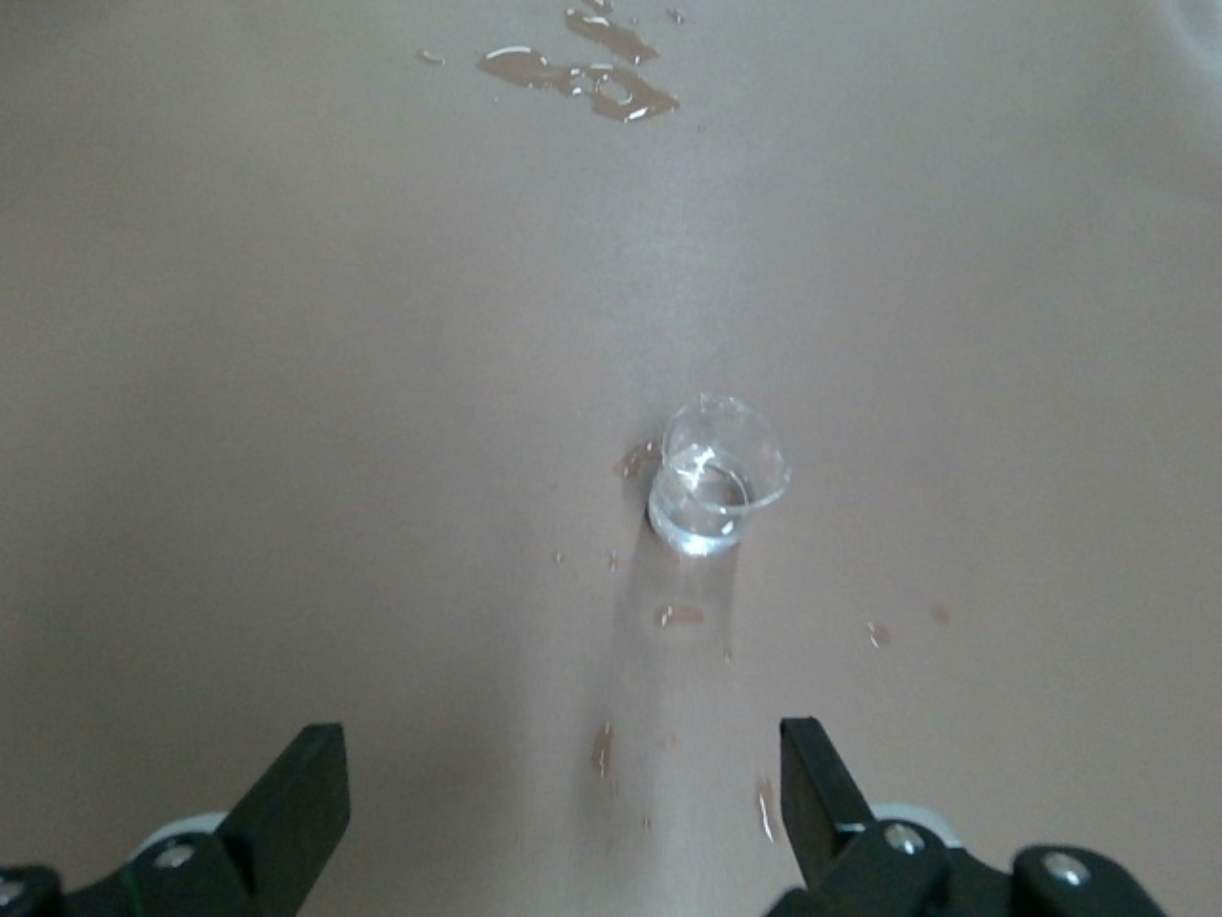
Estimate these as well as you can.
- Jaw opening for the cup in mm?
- 55 millimeters
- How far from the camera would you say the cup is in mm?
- 340 millimeters
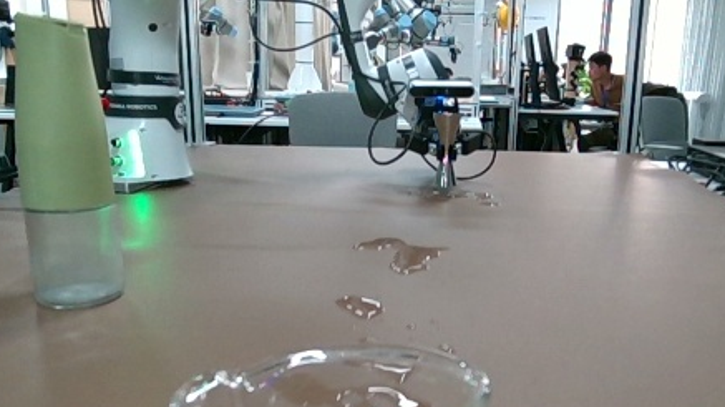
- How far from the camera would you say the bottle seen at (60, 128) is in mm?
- 505 millimeters
